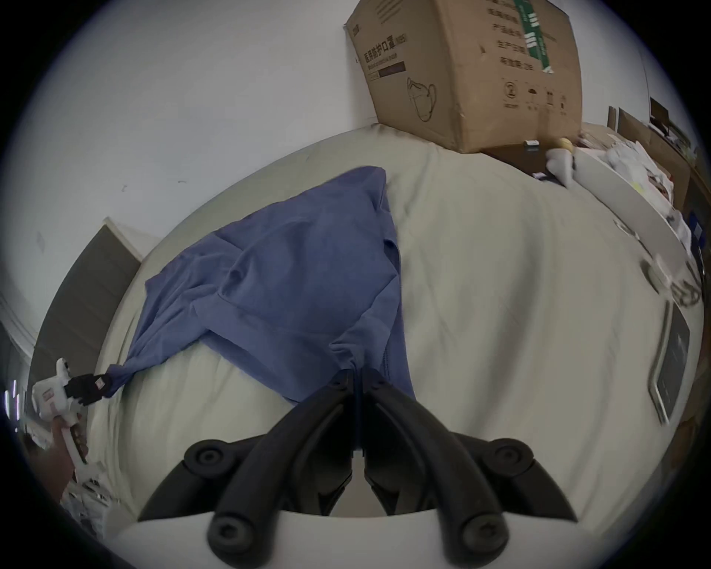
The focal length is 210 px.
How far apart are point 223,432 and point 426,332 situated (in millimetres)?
205

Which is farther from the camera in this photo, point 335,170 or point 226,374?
point 335,170

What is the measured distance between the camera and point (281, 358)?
0.166 m

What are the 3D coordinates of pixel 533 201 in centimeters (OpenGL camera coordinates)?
(24.3, 11.4, -20.4)

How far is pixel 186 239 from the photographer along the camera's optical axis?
529 mm

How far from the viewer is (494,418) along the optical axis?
0.331 feet

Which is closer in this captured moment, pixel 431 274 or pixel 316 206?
pixel 431 274

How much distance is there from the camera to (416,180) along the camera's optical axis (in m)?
0.299

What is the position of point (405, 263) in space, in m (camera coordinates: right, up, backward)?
(0.049, 0.021, -0.202)

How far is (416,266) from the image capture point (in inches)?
7.69

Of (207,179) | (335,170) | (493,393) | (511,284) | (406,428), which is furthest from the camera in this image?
(207,179)

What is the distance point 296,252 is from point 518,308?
22.9 centimetres

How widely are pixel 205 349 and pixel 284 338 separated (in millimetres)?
126

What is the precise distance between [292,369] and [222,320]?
10.9 cm

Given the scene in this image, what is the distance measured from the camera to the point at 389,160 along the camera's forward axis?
0.381 m

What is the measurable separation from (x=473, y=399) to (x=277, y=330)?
0.172 meters

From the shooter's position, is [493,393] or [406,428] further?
[493,393]

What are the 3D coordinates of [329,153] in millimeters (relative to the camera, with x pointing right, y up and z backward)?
(-78, 392, -547)

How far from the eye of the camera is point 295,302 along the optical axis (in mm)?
199

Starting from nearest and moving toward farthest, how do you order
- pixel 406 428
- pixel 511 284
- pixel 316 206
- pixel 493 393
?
1. pixel 406 428
2. pixel 493 393
3. pixel 511 284
4. pixel 316 206

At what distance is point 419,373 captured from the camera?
13.7 centimetres

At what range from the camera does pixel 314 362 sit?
15.7 cm

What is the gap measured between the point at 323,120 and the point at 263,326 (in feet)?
2.908
